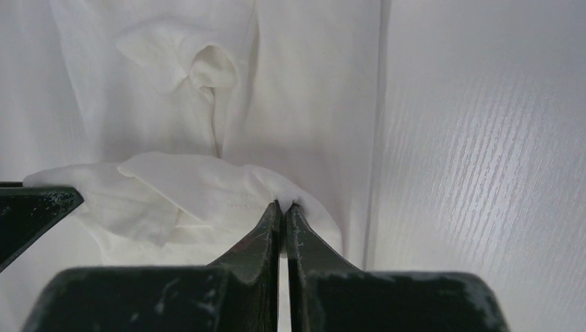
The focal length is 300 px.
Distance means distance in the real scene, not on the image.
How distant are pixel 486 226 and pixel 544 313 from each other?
0.194 feet

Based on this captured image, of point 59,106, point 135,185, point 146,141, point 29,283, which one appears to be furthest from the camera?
point 29,283

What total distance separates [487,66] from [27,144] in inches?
14.55

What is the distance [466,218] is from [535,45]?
0.291 feet

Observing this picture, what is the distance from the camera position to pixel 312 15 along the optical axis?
16.0 cm

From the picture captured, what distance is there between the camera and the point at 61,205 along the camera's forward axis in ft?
0.63

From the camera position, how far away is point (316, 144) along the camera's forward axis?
180mm

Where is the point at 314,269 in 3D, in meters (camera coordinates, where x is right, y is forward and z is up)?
(0.005, 0.073, -0.025)

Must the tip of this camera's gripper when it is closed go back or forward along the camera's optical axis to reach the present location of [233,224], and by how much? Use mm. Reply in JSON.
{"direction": "forward", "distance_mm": 23}

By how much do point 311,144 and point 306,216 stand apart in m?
0.04

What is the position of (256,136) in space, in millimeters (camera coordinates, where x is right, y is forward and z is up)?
(-23, 192, 20)

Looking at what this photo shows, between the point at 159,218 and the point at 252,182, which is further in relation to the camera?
the point at 159,218

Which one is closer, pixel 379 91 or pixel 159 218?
pixel 379 91

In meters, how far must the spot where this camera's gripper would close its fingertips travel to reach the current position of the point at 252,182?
0.03

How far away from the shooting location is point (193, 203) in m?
0.17

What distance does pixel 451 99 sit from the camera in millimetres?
149

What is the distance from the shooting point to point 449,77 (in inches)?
5.76

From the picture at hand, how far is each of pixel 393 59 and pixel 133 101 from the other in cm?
18.2

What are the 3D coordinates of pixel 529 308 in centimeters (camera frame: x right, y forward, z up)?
(13.1, 16.4, -7.8)

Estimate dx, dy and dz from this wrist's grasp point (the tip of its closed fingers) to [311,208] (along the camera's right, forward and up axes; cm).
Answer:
(1.4, 1.2, -0.1)

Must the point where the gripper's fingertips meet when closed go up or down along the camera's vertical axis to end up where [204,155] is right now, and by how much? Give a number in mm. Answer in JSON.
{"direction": "up", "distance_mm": 28}

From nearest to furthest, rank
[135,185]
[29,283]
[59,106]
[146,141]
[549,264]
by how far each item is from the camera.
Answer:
1. [549,264]
2. [135,185]
3. [146,141]
4. [59,106]
5. [29,283]

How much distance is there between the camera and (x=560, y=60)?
130 millimetres

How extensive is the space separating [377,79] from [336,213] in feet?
0.27

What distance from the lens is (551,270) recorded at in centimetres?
15.5

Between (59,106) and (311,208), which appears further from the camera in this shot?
(59,106)

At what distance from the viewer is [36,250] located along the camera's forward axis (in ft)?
1.09
